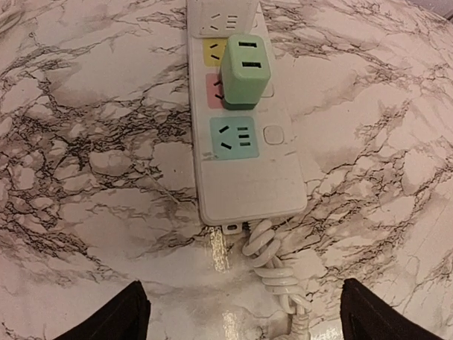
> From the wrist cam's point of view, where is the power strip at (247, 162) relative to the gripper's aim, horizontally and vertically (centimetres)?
Right by 0.3 centimeters / up by 1.3 centimeters
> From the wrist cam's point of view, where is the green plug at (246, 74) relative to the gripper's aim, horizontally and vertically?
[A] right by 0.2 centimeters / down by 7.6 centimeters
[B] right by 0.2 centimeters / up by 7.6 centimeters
B
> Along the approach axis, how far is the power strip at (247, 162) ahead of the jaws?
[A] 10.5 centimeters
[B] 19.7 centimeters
A
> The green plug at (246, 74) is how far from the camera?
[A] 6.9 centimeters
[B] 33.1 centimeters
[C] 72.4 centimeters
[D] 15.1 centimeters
D
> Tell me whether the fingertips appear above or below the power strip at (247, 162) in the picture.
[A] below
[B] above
A
